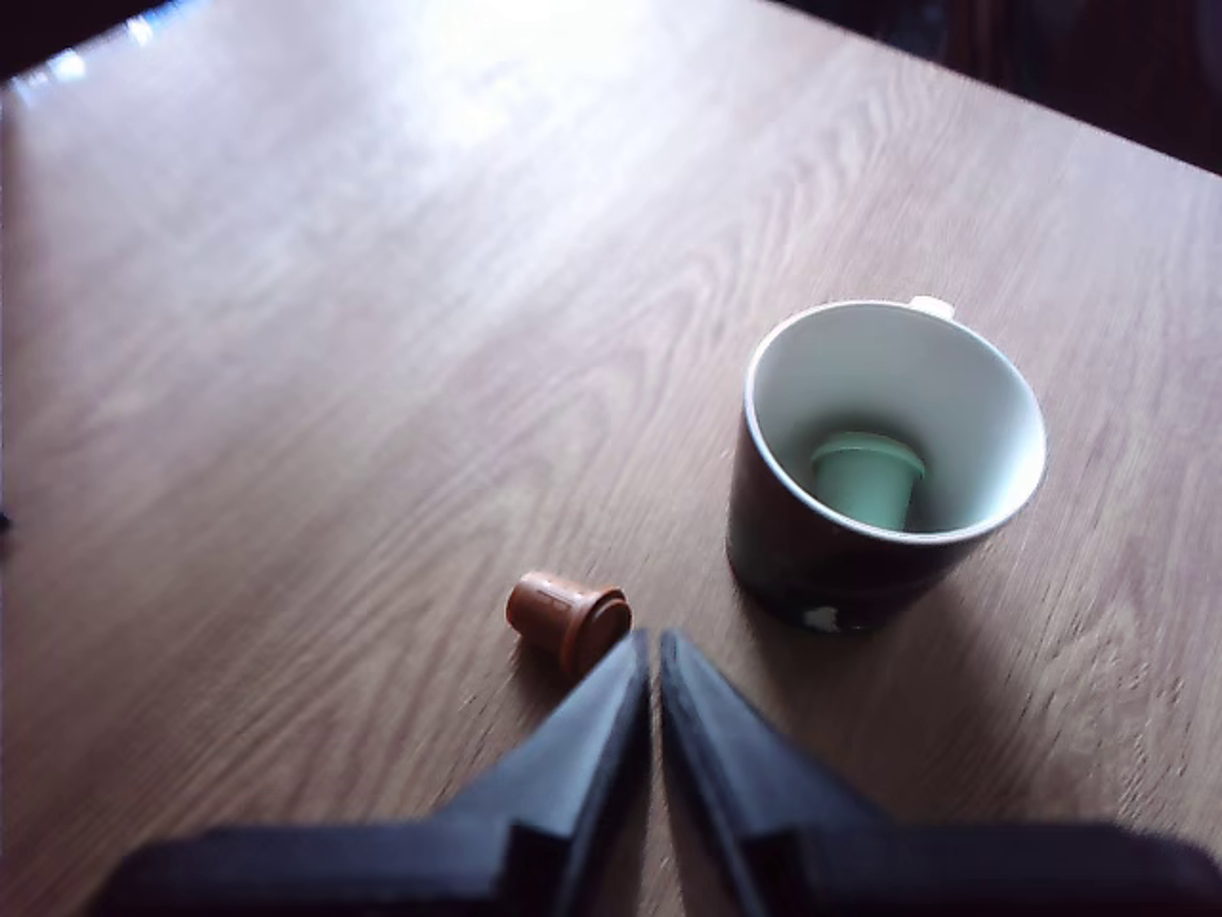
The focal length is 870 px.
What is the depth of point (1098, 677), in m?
0.28
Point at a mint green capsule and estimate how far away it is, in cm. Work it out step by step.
Location: (865, 476)
Endpoints: (811, 455), (911, 494)
Apparent span = sqrt((911 - 811)^2 + (494 - 455)^2) = 107 px
Actual span: about 3.4 cm
Depth = focal length * actual span / apparent span = 870 * 3.4 / 107 = 27.6 cm
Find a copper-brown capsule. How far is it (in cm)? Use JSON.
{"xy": [568, 619], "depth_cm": 25.8}
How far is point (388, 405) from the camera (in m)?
0.33
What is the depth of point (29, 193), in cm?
38.0
